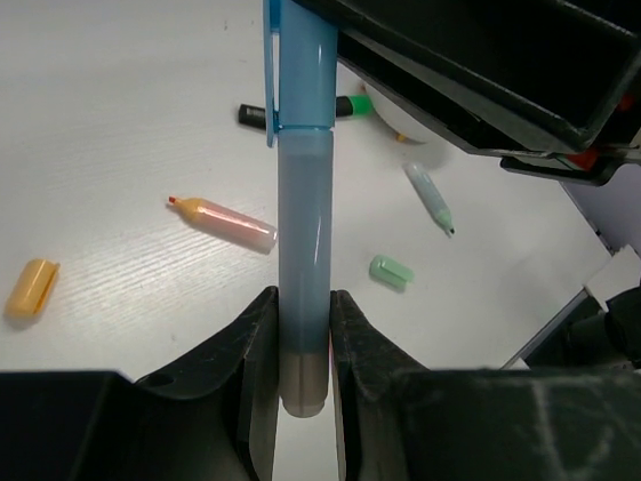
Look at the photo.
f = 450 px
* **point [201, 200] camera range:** 40.8 centimetres
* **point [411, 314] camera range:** 47.3 centimetres
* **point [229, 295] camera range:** 39.0 centimetres
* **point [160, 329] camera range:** 35.1 centimetres
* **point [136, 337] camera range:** 34.1 centimetres
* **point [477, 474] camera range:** 2.9 centimetres
